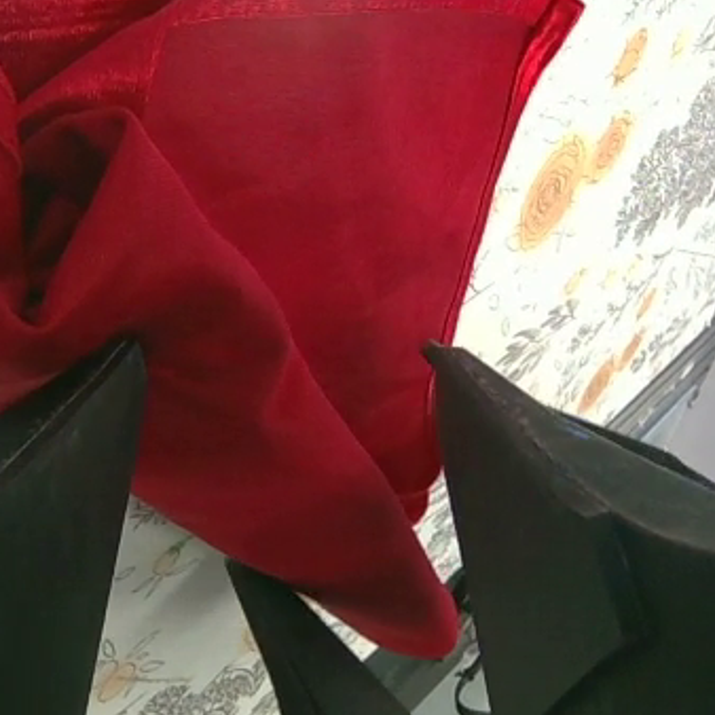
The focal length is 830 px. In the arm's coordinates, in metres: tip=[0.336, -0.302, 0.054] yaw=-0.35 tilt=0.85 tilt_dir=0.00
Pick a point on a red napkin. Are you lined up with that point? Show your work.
Red napkin: pixel (227, 168)
Spot straight below the gripper: (218, 318)
Error right in the picture ≈ 0.018 m
Error up in the picture ≈ 0.020 m
Picture right, in the arm's axes = (cos(yaw), sin(yaw)) = (cos(-0.35), sin(-0.35)) = (0.939, -0.343)
Picture up, in the arm's axes = (-sin(yaw), cos(yaw)) = (0.343, 0.939)
Move = error right · picture right + error up · picture up = 0.018 · (0.939, -0.343) + 0.020 · (0.343, 0.939) = (0.024, 0.013) m
New position = tip + move = (0.336, -0.302) + (0.024, 0.013) = (0.360, -0.289) m
Length of the move = √(0.024² + 0.013²) = 0.027 m
Lined up (within 0.02 m)? 0.027 ≥ 0.02, so no
